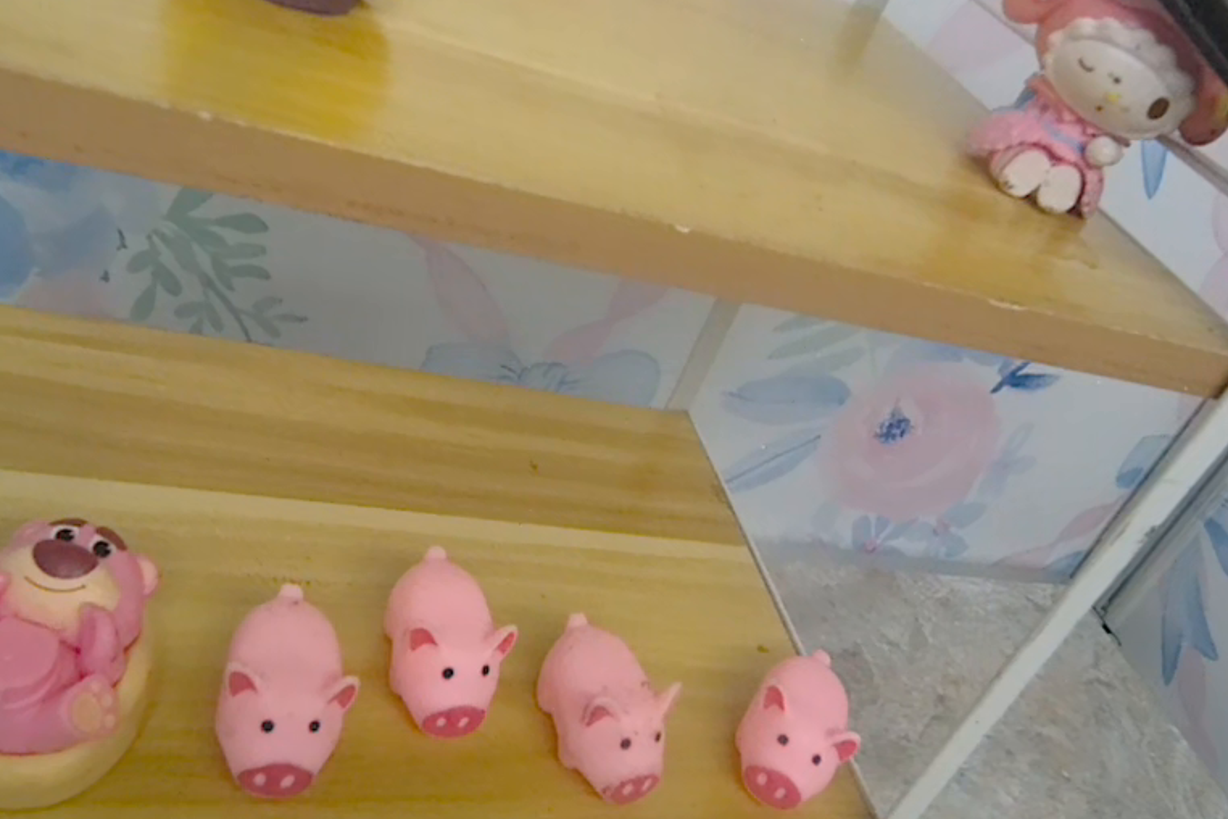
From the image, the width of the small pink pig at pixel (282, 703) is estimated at 1.2 inches.
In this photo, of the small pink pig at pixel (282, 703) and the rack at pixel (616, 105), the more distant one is the small pink pig.
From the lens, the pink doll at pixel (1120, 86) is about 9.8 inches away.
